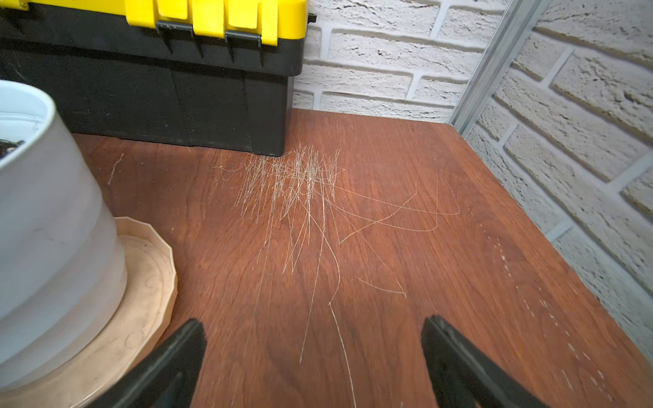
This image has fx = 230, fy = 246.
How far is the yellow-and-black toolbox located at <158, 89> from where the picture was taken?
approximately 0.277m
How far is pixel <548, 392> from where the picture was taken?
approximately 0.187m
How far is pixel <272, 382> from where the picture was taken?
approximately 0.167m
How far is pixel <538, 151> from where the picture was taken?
approximately 0.360m
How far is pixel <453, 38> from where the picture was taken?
approximately 0.412m
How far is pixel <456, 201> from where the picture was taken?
approximately 0.322m
